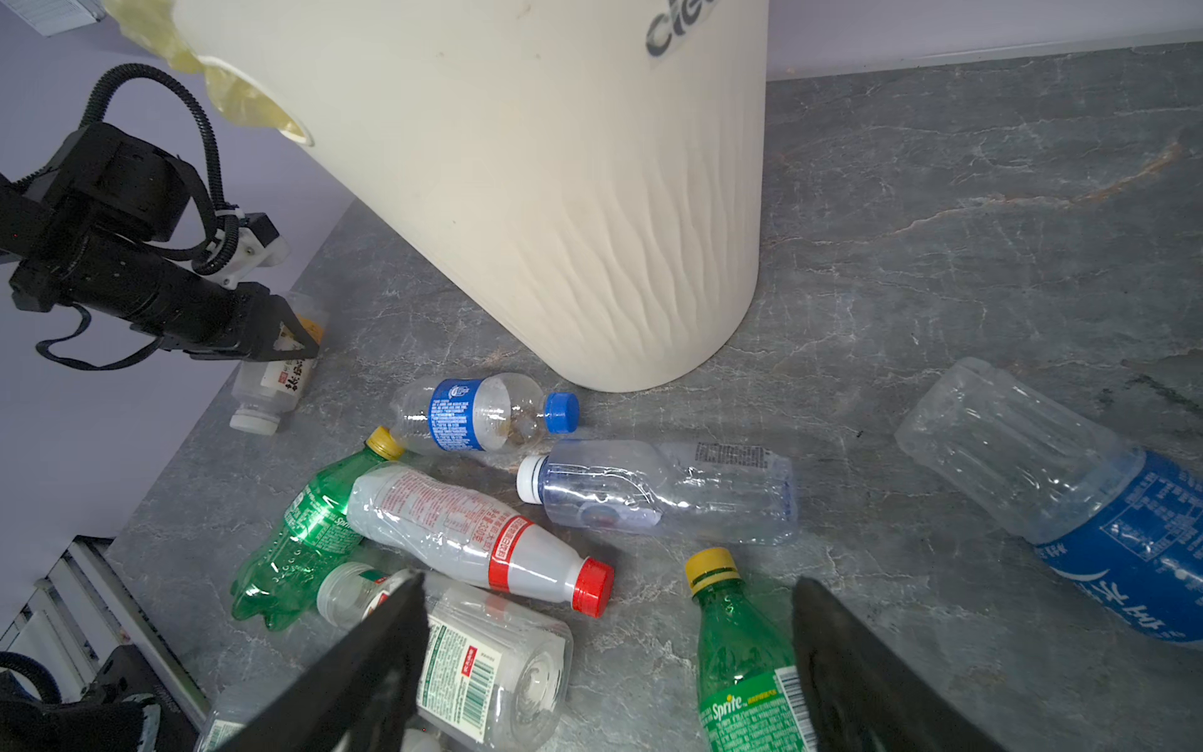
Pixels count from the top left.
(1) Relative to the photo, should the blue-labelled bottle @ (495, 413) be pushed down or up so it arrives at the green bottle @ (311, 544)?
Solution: down
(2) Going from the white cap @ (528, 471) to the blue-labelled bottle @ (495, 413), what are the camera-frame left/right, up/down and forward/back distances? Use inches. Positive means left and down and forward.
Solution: +1.2, -1.4, +0.9
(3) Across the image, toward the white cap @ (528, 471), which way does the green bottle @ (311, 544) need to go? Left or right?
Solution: right
